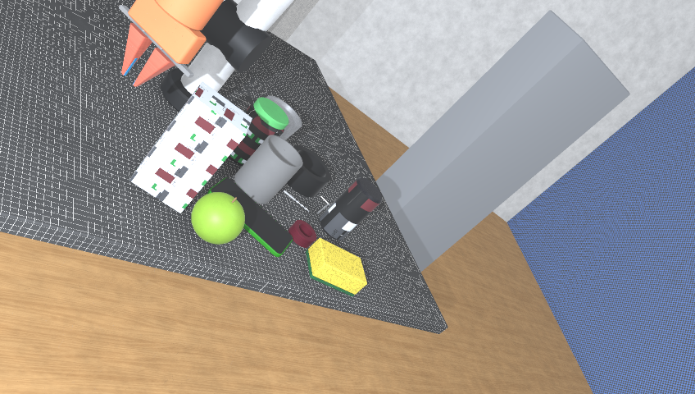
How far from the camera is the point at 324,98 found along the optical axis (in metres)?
1.662

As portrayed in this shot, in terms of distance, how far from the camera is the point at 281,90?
1.461 metres

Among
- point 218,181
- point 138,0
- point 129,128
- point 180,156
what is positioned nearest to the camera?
point 138,0

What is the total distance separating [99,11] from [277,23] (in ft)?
5.346

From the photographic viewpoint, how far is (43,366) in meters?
1.184

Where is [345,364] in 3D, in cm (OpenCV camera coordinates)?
(-0.7, 56.5, 189.4)

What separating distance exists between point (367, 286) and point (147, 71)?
1.835ft

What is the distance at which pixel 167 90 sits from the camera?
3.359 feet

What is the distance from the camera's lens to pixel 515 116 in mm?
2074

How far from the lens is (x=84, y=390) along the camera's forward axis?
1210mm

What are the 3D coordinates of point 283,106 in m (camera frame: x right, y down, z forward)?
(-0.131, -0.187, 1.154)

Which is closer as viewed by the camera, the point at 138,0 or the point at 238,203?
the point at 138,0

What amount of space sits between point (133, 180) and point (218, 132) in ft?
0.501

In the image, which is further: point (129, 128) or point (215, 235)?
point (129, 128)

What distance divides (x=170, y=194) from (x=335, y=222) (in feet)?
1.180

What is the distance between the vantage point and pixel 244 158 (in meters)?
1.038

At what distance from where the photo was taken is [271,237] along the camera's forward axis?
3.098 feet

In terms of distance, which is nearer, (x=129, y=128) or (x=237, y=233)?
(x=237, y=233)

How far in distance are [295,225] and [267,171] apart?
0.111 m

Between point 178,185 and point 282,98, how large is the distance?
663mm

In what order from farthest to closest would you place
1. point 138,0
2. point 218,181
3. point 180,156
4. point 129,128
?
point 218,181 → point 129,128 → point 180,156 → point 138,0

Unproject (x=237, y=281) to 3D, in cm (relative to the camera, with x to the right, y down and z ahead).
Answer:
(-16.7, 12.8, 84.6)

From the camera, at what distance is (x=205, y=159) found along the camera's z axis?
788mm
